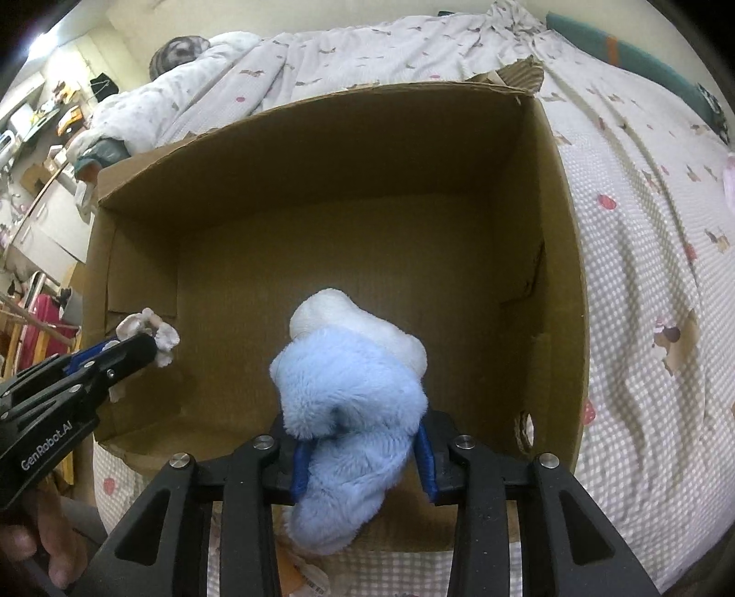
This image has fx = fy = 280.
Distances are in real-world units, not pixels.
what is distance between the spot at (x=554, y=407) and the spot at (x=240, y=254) 233 millimetres
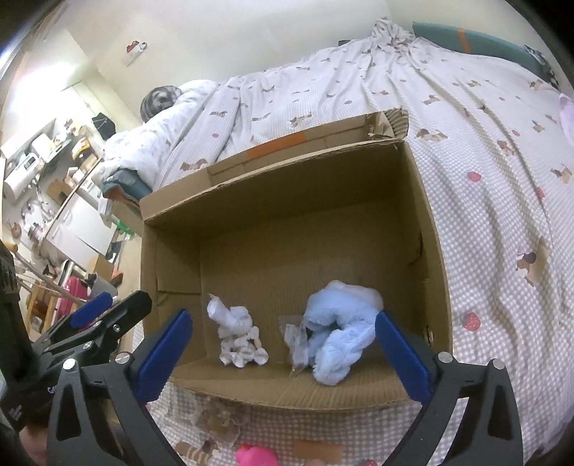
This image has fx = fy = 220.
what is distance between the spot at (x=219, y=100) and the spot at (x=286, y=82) 300 millimetres
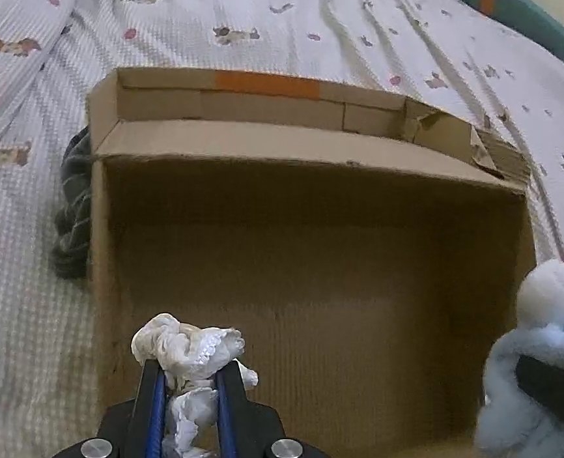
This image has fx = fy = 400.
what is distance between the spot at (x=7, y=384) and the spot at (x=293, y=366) 206 millimetres
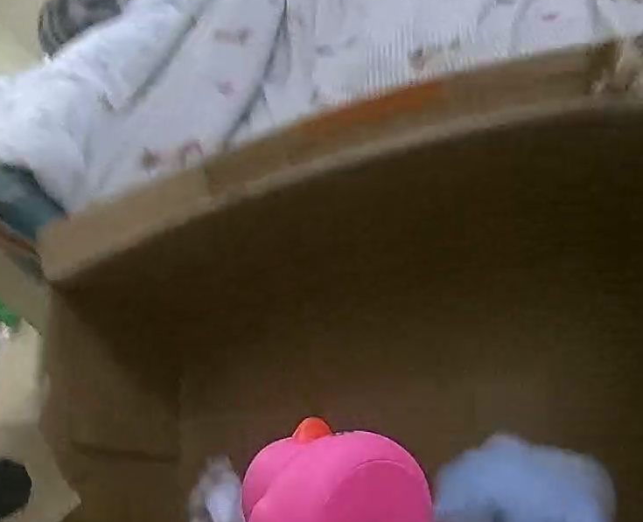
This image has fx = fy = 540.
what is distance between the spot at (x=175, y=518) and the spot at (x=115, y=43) 790 millimetres
